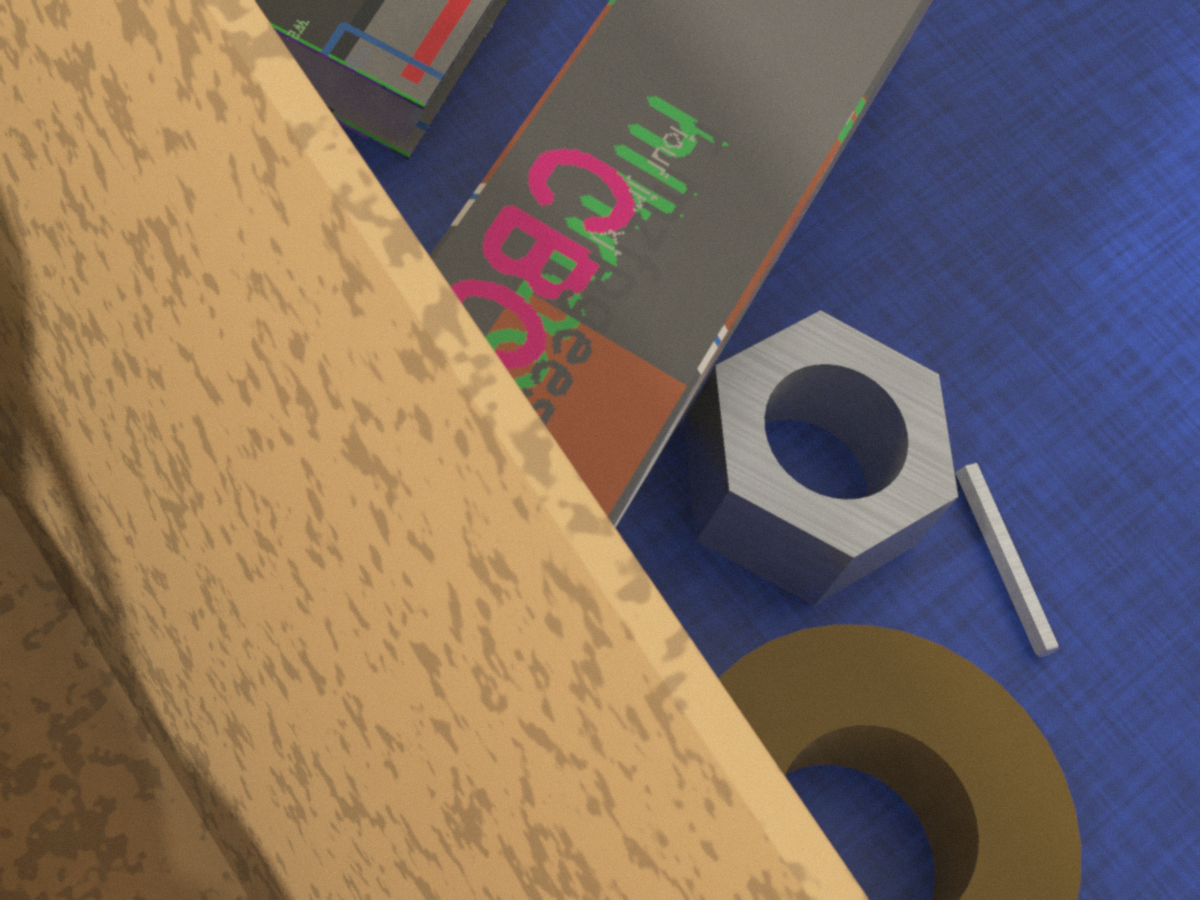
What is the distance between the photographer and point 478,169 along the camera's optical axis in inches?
16.25

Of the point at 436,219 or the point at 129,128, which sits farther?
the point at 436,219

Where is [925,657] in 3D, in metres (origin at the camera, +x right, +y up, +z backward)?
(0.051, -0.032, -0.369)

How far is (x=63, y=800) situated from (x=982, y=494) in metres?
0.16

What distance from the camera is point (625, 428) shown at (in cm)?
30.2

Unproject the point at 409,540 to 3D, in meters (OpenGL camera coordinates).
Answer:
(-0.018, -0.009, -0.225)

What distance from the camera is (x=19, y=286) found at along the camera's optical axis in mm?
303

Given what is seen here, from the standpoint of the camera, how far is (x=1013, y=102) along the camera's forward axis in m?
0.45

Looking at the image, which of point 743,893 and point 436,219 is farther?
point 436,219

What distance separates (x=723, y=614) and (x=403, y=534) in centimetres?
16.6

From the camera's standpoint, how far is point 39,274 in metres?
0.29

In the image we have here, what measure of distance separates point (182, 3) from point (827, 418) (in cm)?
20.7

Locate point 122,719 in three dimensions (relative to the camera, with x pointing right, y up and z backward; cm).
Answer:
(-7.1, -4.0, -35.2)

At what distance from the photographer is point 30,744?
13.66 inches

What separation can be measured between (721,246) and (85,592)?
0.11 meters

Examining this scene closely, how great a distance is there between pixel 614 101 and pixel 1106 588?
0.14 meters

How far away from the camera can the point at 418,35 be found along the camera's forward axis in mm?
402

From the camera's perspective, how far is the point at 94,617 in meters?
0.35

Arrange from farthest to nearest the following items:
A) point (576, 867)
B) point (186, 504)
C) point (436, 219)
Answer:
point (436, 219)
point (186, 504)
point (576, 867)

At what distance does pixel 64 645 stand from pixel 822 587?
12.0 centimetres

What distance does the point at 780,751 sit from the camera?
356 millimetres

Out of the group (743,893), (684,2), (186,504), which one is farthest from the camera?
(684,2)
